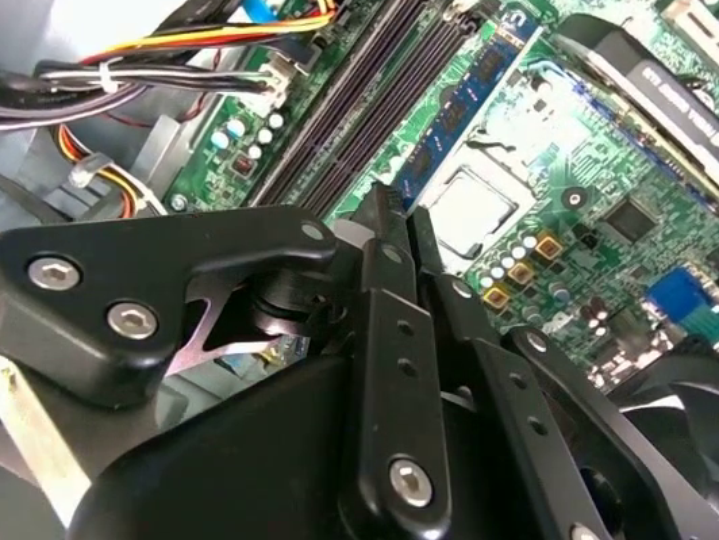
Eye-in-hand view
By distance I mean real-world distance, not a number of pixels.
- how far between the spot at x=100, y=302 and the spot at x=252, y=98
- distance from the spot at x=100, y=302 to the spot at x=252, y=98 is roughly 149 mm
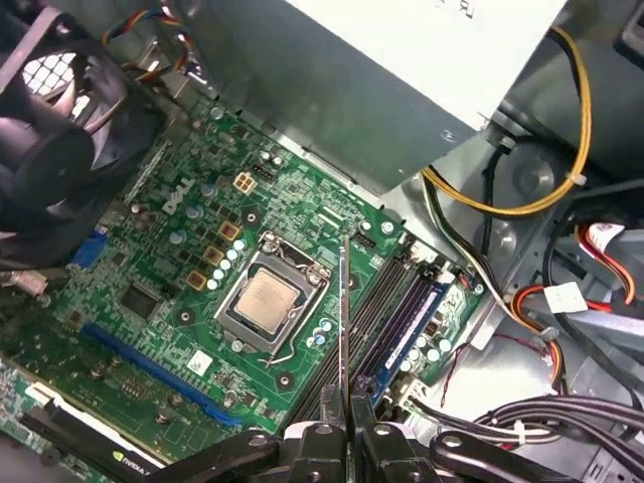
- how far between the spot at x=521, y=133 and the spot at x=487, y=235
- distance from the spot at x=521, y=133 to the spot at x=487, y=235 is roughly 78 mm
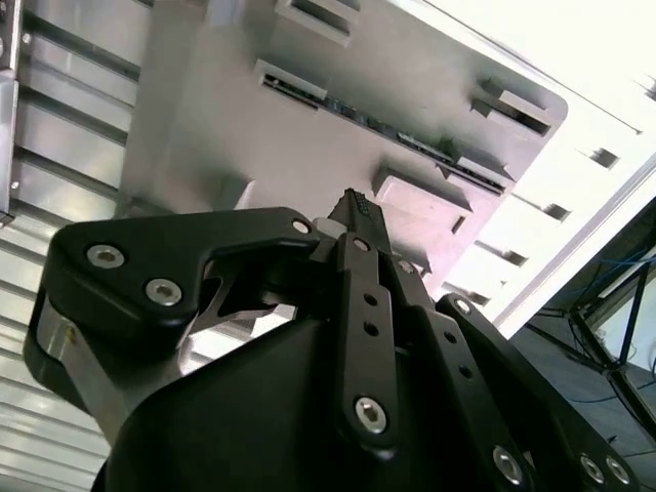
- how far between the spot at x=634, y=302 and the spot at x=78, y=332
- distance from the spot at x=634, y=302 to the spot at x=78, y=332 is roughly 1329 mm
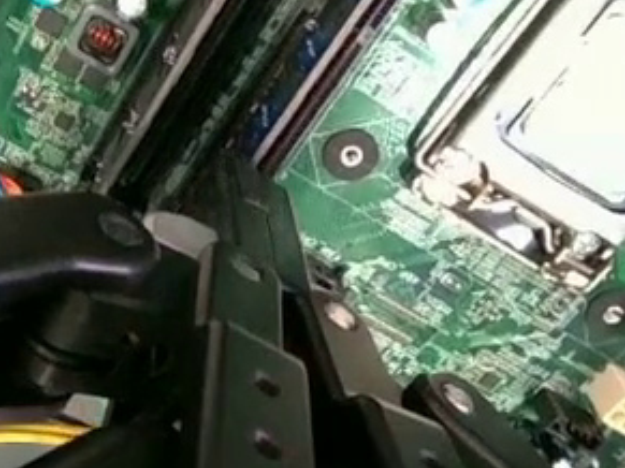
- how far between the spot at x=512, y=430 and the spot at x=194, y=140
- distance from the spot at x=512, y=430 to the spot at x=194, y=140 is roughly 88 mm
